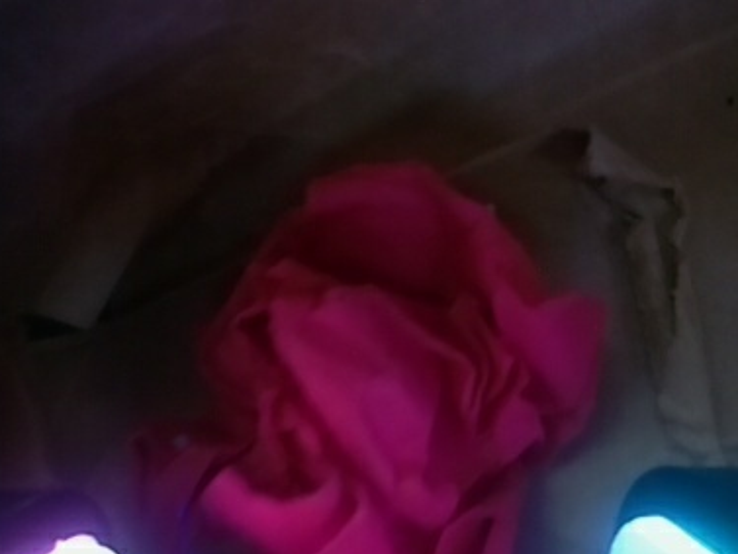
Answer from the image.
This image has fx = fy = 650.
Give me the depth of the spot at pixel (695,210).
Answer: Approximately 9.8 cm
What's the z-distance of the spot at pixel (723,394) from the camera?
Answer: Approximately 9.1 cm
the spot at pixel (599,165) further than 22 cm from cam
Return a boolean.
Answer: False
For the log: distance between the spot at pixel (572,124) and the spot at pixel (553,77)?
Answer: Approximately 0.8 cm
Checking: how far is the spot at pixel (455,114) from my camera right now?
Answer: Approximately 10.3 cm
how far between the spot at pixel (599,165) and the spot at pixel (455,114)
Answer: Approximately 2.3 cm
How long would a straight line from the spot at pixel (703,290) to the spot at pixel (695,210) be?
Answer: Approximately 1.2 cm
If I'm looking through this camera, how far away is the spot at pixel (553,77)?
Answer: Approximately 10.3 cm
